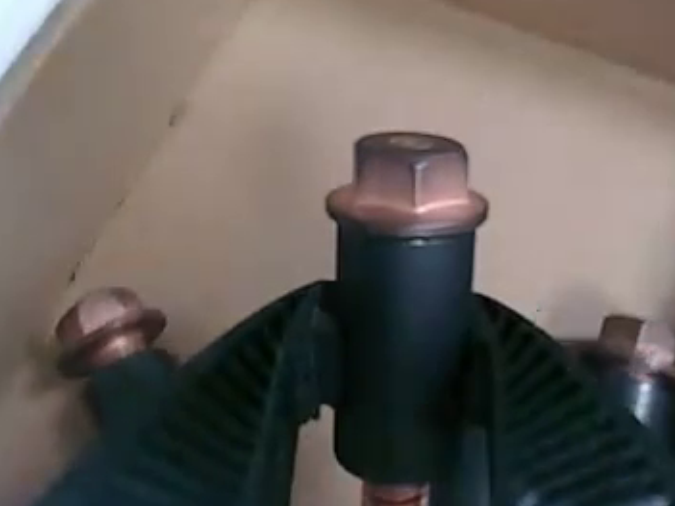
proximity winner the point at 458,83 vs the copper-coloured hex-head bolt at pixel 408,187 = the copper-coloured hex-head bolt at pixel 408,187
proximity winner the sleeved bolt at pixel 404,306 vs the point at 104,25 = the sleeved bolt at pixel 404,306
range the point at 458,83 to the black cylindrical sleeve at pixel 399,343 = 0.103 meters
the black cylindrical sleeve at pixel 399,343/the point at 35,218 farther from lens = the point at 35,218
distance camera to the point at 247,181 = 0.202 meters
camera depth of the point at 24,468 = 0.180 meters
